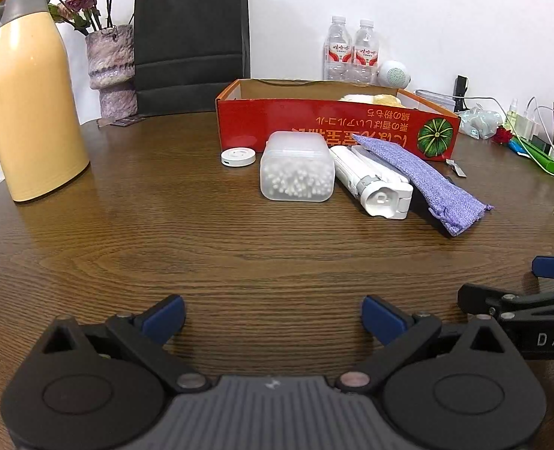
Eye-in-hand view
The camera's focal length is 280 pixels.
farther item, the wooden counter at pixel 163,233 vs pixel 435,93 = pixel 435,93
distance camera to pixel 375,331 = 11.8 centimetres
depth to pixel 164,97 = 51.6 centimetres
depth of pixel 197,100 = 52.2 centimetres
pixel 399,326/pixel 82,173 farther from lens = pixel 82,173
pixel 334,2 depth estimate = 48.4 centimetres
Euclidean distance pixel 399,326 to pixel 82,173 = 39.5 centimetres
